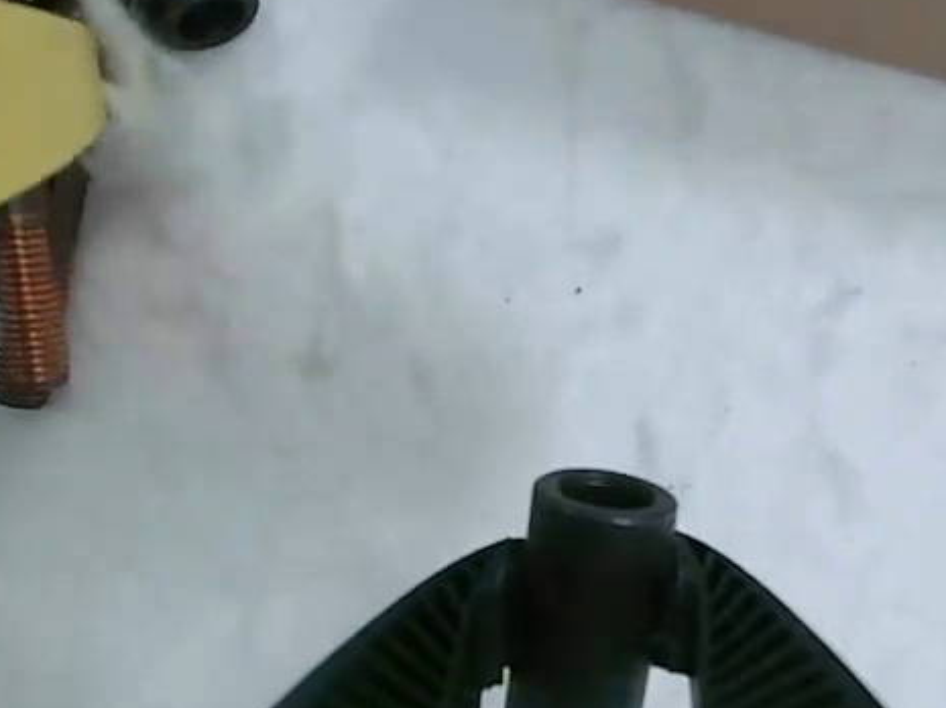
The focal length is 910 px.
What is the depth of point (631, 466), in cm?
17.2
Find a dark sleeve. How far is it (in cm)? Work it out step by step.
Location: (584, 688)
Endpoints: (519, 612), (662, 630)
Span in the image = √((662 − 519)² + (630 − 612)²) = 144 px
Real span ≈ 1.9 cm
Depth = focal length × real span ÷ span in the image = 910 × 1.9 ÷ 144 = 12.0 cm
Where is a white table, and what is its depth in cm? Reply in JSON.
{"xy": [920, 361], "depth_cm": 17.3}
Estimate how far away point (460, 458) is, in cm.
17.0
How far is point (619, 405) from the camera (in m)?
0.171
